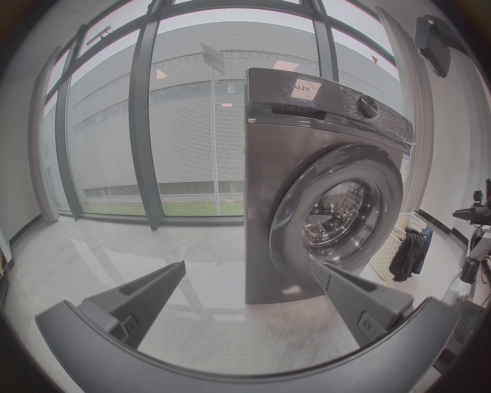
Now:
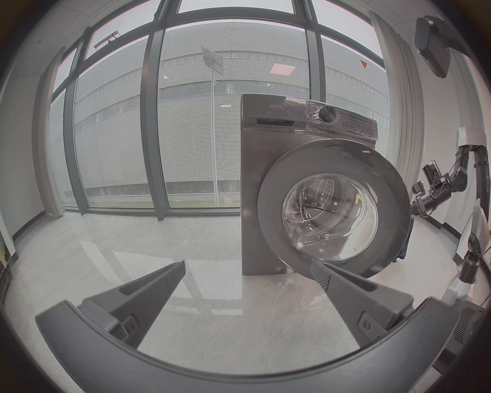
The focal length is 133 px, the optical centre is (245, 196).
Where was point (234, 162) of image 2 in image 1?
[236, 165]
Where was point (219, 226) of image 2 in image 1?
[219, 239]
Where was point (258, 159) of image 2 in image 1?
[271, 169]
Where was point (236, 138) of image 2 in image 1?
[238, 139]
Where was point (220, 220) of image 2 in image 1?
[220, 231]
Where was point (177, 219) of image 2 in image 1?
[173, 229]
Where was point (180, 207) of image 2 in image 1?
[176, 215]
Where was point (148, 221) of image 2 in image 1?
[141, 230]
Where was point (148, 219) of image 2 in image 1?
[141, 228]
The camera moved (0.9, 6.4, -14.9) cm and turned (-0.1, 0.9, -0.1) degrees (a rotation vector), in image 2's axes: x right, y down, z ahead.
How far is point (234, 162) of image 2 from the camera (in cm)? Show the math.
Match in image 1: (236, 165)
Lens distortion: small
Without the rotation = (236, 165) rotated by (0.1, -0.9, 0.1) degrees = (234, 165)
Disparity in y = 165 - 162 = 3 px, too small to triangulate
Estimated depth ≈ 117.3 cm
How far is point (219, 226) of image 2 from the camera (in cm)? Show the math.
Match in image 1: (219, 239)
Lens distortion: small
Without the rotation = (219, 239) rotated by (0.1, -0.9, 0.1) degrees = (217, 239)
Disparity in y = 239 - 226 = 13 px
Pixels from centre = 239 - 196 = 43 px
Depth = (focal length · move down - pixels from centre · move ahead) / disparity = (133 · 6.4 - 43 · (-14.9)) / 13 = (851.2 - (-640.7)) / 13 = 1491.9 / 13 = 114.8 cm
